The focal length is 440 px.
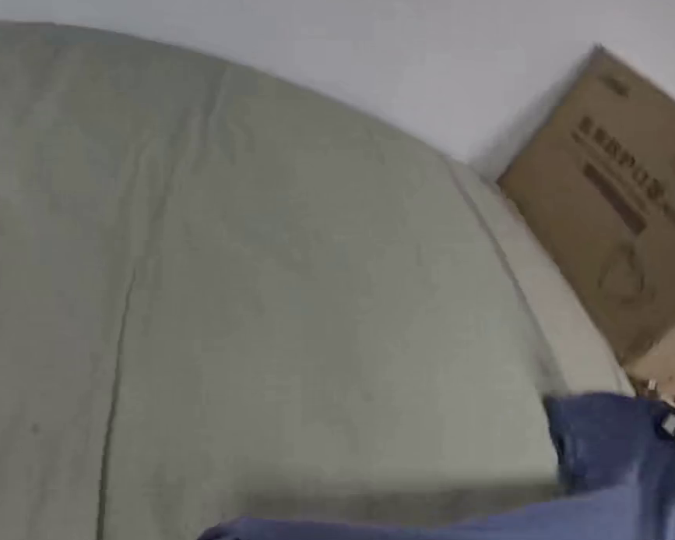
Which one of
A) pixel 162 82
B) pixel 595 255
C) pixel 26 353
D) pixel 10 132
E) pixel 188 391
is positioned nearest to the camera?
pixel 26 353

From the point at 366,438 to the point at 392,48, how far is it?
2.767ft

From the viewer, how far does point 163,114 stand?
46.5 cm

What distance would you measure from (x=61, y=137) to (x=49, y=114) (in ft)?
0.172

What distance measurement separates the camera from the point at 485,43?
918mm

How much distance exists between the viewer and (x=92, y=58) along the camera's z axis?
52.4cm

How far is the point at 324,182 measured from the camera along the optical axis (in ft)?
1.722

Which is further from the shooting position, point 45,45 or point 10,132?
point 45,45

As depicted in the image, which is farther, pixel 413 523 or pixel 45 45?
pixel 45 45

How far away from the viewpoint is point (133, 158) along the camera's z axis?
0.369m

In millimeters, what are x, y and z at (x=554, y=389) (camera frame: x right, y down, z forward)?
(272, 126, 499)

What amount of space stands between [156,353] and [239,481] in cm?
8.8

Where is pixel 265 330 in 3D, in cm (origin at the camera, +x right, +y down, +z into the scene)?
(-4.8, 4.0, 29.3)

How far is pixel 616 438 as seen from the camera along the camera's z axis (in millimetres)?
432

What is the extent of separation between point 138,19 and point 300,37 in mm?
297

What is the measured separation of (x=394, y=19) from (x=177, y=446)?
903 mm

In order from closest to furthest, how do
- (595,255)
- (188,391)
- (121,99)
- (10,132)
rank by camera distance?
1. (188,391)
2. (10,132)
3. (121,99)
4. (595,255)

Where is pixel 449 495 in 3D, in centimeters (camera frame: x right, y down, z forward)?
(8.5, 15.0, 27.9)

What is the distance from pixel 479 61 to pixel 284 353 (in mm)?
929

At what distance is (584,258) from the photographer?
0.941 m

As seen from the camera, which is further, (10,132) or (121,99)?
(121,99)

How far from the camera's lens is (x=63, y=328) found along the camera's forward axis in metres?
0.211

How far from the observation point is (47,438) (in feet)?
0.535
